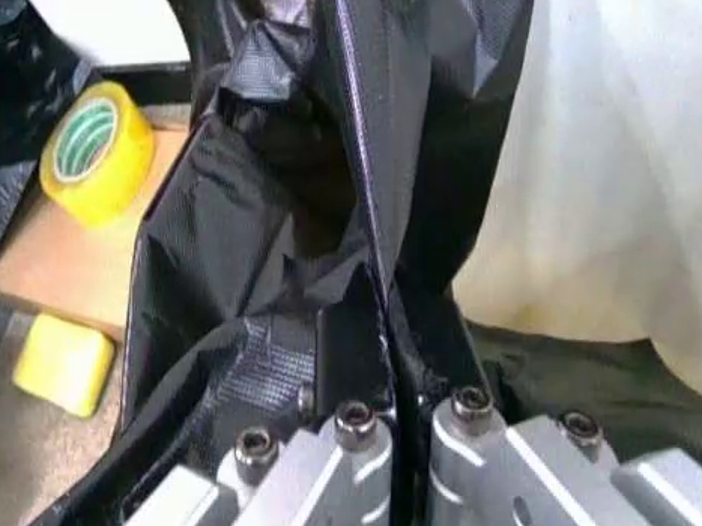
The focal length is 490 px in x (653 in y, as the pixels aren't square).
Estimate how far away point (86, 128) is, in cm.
57.3
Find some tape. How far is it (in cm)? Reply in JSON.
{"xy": [87, 182], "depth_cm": 51.6}
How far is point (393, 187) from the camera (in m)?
0.113
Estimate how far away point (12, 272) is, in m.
0.561
